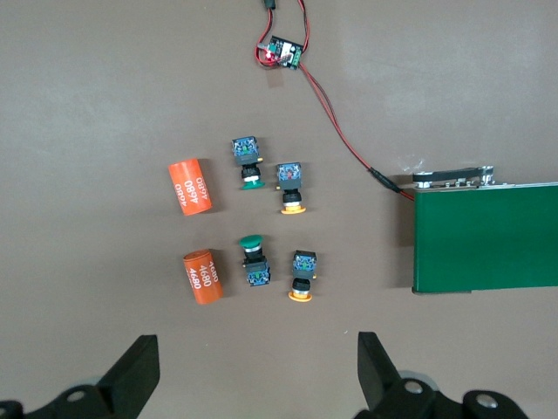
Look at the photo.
the orange cylinder at pixel 187,176 side relative to gripper (left/right):
left
the small circuit board at pixel 282,50 from gripper fingertips:
441 millimetres
the orange cylinder at pixel 187,176 along-axis offset from fingertips:
350 millimetres
